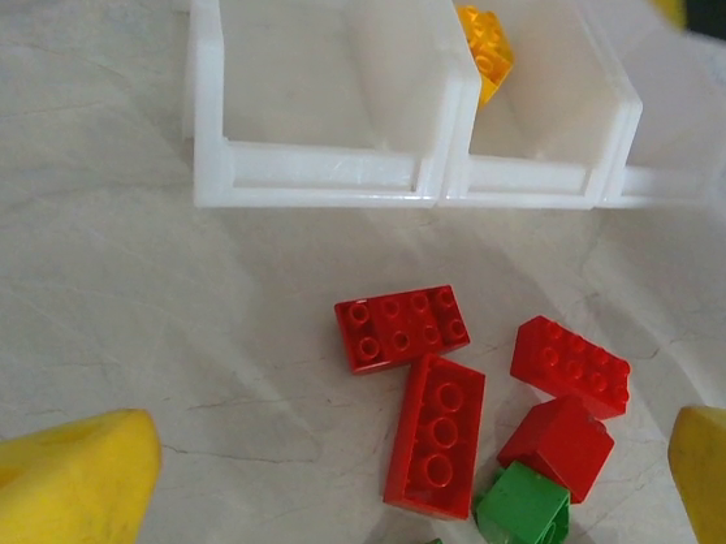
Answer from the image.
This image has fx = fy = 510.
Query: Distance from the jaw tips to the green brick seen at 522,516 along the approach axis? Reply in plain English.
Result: Roughly 75 mm ahead of the tips.
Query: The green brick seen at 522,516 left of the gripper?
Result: No.
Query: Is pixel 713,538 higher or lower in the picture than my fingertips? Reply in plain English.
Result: Pixel 713,538 is lower in the picture.
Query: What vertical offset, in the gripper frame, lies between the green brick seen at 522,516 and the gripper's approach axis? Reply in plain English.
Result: The green brick seen at 522,516 is 127 mm down.
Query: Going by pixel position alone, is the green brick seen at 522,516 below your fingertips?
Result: Yes.
